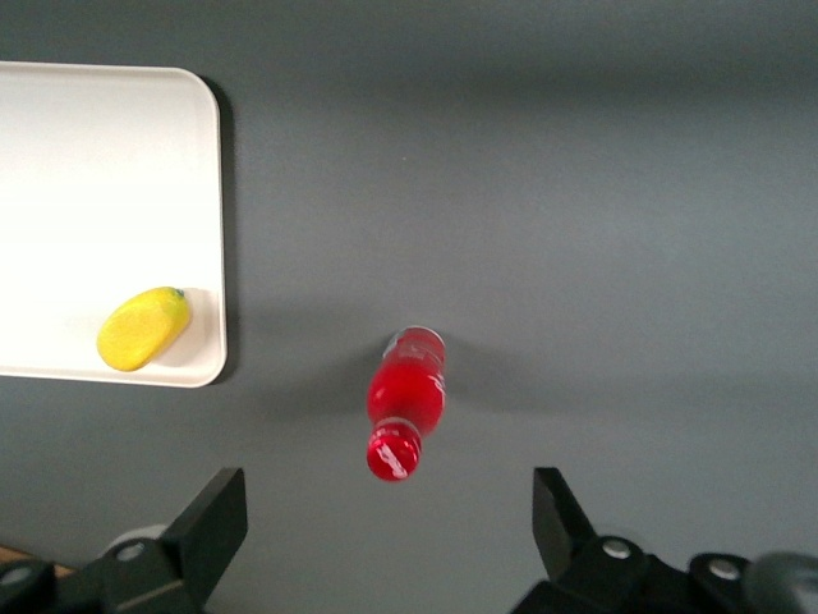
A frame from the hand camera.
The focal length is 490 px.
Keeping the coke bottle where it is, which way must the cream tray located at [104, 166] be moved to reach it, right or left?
right

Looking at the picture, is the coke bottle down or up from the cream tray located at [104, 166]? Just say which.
down

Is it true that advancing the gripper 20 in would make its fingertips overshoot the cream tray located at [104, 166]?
yes

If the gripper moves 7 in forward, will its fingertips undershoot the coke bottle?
no

